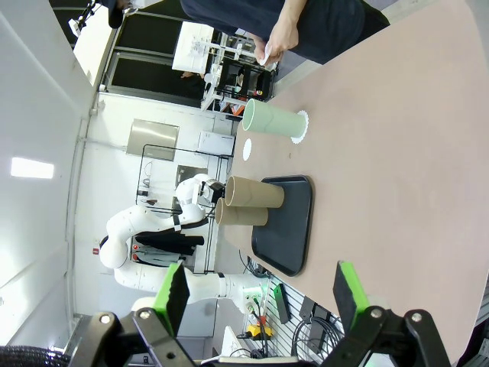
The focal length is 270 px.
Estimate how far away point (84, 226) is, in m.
4.056
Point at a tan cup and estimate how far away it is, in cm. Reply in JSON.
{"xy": [243, 191], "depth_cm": 74.0}
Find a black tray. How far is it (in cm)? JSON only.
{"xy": [279, 242], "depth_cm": 78.6}
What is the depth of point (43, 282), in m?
2.835
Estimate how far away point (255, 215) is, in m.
0.861
